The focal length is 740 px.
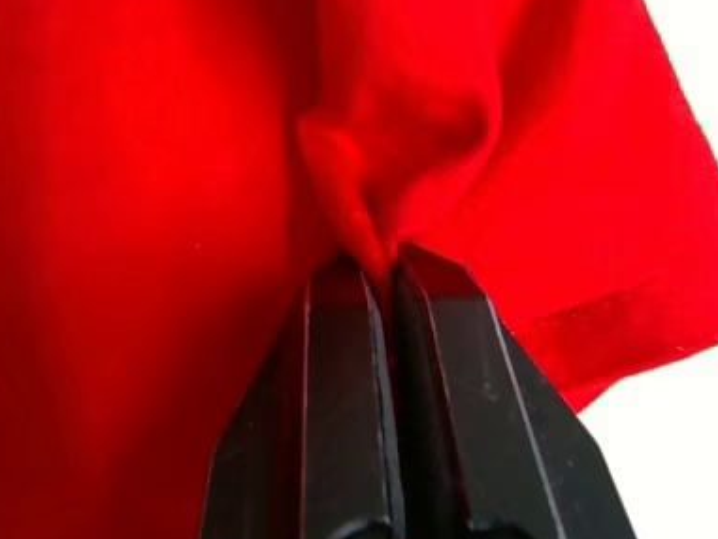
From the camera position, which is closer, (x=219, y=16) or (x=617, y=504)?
(x=617, y=504)

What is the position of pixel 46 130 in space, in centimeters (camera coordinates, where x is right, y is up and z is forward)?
(-3.8, 1.7, 8.6)

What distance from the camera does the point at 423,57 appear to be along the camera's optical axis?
0.085 meters

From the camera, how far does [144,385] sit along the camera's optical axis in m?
0.092

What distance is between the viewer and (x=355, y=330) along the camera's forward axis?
7.3 centimetres

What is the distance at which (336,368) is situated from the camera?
0.070 meters

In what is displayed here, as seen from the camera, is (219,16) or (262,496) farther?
(219,16)

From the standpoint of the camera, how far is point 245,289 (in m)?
0.095

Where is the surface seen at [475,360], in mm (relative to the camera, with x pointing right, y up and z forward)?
(11, -8, 70)

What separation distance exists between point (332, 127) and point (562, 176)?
3.2cm

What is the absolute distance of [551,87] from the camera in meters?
0.097

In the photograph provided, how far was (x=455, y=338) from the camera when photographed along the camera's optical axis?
0.235ft

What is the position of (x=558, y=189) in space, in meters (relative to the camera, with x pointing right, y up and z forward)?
(0.027, 0.011, 0.098)

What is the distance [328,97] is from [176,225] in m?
0.025

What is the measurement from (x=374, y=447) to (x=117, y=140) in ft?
0.165

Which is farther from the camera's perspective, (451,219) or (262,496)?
(451,219)

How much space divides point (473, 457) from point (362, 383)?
0.012 m

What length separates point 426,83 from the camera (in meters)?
0.087

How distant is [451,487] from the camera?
0.204 feet

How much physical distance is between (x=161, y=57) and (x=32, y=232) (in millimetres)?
26
